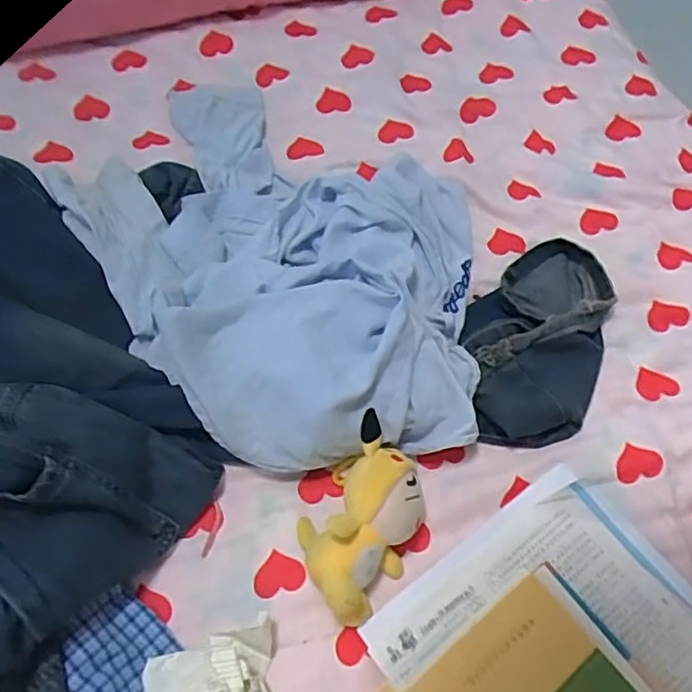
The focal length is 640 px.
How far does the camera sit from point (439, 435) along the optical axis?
0.51 m

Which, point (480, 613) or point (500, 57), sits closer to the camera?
point (480, 613)

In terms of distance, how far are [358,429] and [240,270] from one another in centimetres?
16.9

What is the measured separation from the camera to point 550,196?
0.65 meters

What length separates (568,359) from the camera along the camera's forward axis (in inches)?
21.41

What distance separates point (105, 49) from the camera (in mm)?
729

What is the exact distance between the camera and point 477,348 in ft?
1.76

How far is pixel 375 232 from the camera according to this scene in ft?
1.86

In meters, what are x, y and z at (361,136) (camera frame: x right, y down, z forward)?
(0.017, -0.227, 0.692)

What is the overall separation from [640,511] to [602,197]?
31.6cm

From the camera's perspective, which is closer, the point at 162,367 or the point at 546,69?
the point at 162,367

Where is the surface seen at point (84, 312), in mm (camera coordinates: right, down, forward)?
(-223, -28, 546)

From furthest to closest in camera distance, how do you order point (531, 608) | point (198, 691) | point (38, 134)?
point (38, 134)
point (531, 608)
point (198, 691)

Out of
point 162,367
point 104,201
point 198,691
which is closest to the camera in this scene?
point 198,691

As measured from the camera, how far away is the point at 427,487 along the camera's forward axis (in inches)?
20.71

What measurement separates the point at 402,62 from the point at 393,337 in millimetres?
411

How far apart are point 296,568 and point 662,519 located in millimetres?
293

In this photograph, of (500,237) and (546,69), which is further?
(546,69)

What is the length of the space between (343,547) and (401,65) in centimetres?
55.6

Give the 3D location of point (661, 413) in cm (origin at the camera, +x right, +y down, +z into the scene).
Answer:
(26.9, 5.8, 54.7)

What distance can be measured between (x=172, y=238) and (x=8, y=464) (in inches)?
9.51

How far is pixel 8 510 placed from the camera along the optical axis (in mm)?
418

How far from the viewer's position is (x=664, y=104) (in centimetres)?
71.9
